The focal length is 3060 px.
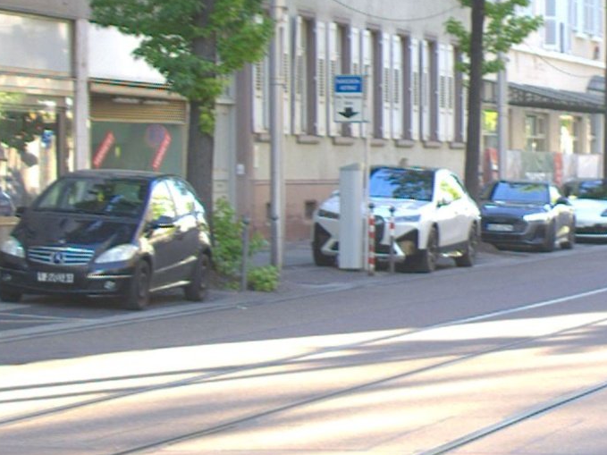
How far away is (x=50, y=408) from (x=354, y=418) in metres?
2.09

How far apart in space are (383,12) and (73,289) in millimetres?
31042

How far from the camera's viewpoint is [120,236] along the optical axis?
35977mm

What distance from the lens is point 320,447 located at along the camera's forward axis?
17.1m

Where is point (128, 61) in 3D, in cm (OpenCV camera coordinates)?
(-285, -270, 4997)

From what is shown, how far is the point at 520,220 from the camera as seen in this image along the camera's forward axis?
60227mm

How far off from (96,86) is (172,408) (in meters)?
28.8

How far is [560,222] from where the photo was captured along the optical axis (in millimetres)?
60468

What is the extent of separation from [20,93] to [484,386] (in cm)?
2418

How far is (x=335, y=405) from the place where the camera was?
20.8m

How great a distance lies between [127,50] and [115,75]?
834mm

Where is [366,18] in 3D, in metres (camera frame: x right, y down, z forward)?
(1.35, -4.42, 65.03)

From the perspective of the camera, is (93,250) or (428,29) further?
(428,29)

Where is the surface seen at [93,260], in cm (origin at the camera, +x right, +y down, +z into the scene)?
(-246, 39, 3582)

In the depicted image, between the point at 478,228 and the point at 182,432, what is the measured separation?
32.8 meters

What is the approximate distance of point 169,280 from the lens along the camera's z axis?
3616 cm

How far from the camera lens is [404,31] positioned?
68.6 m

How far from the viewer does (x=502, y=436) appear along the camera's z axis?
17.8 metres

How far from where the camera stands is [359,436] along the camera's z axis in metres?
17.7
